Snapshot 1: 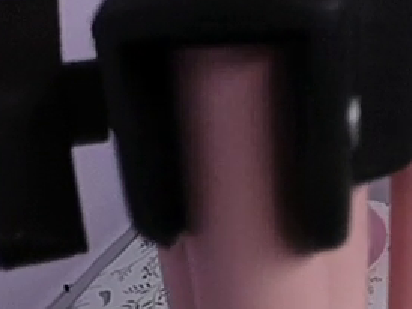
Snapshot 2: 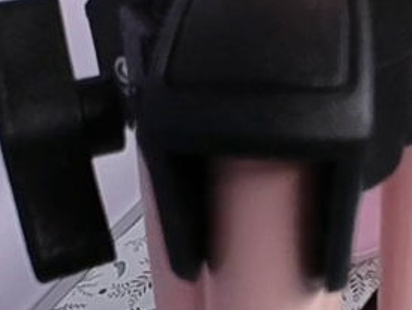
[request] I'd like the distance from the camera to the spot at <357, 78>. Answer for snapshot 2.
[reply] 4.4 cm
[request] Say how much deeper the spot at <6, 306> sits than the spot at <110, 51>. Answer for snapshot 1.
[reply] 46.4 cm
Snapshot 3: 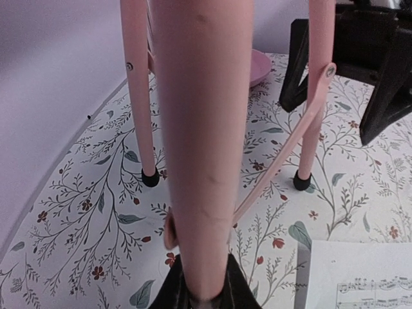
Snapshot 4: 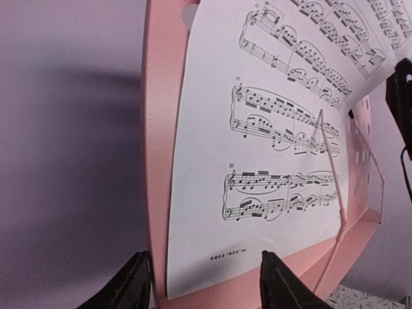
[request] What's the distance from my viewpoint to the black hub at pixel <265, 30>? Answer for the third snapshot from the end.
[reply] 4.7 cm
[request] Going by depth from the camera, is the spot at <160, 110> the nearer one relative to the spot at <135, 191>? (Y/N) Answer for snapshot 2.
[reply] Y
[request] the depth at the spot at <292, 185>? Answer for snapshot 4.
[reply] 14.3 cm
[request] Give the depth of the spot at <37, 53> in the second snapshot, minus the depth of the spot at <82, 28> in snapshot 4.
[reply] -24.2 cm
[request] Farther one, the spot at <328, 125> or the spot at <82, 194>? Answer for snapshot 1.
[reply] the spot at <82, 194>
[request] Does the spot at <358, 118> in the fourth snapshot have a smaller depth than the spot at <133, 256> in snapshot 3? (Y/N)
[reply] N
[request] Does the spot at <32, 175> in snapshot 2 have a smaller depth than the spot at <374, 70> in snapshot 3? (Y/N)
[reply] Y
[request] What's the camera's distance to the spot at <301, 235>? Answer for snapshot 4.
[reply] 15.7 cm
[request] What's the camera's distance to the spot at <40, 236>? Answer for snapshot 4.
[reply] 31.5 cm
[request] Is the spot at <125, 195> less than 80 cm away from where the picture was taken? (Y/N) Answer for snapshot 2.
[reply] Y
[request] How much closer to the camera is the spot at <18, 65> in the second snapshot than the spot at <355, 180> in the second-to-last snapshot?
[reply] 14.9 cm
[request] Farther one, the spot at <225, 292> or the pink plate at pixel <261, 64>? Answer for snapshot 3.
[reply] the pink plate at pixel <261, 64>
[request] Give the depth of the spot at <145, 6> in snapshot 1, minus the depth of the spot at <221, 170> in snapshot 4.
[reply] -6.3 cm
